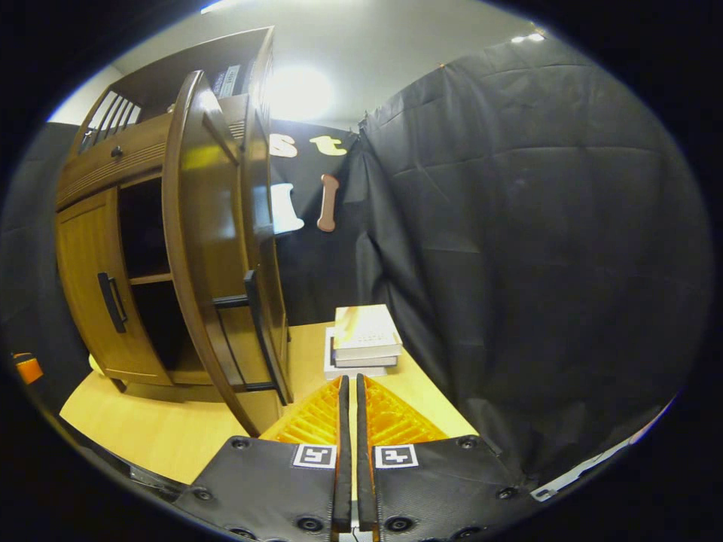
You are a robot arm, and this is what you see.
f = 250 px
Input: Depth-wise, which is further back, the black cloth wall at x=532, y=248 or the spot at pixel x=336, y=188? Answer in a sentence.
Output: Looking at the black cloth wall at x=532, y=248 and the spot at pixel x=336, y=188, the one further back is the spot at pixel x=336, y=188.
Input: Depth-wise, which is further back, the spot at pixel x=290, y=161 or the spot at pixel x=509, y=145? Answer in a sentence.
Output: Looking at the spot at pixel x=290, y=161 and the spot at pixel x=509, y=145, the one further back is the spot at pixel x=290, y=161.
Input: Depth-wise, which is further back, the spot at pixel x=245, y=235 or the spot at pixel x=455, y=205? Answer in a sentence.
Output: Looking at the spot at pixel x=245, y=235 and the spot at pixel x=455, y=205, the one further back is the spot at pixel x=455, y=205.
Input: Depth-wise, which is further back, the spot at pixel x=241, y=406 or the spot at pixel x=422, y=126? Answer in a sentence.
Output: Looking at the spot at pixel x=241, y=406 and the spot at pixel x=422, y=126, the one further back is the spot at pixel x=422, y=126.
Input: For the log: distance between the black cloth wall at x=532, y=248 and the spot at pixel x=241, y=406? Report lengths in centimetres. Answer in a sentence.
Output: Measured in 3D, the distance from the black cloth wall at x=532, y=248 to the spot at pixel x=241, y=406 is 74.8 centimetres.
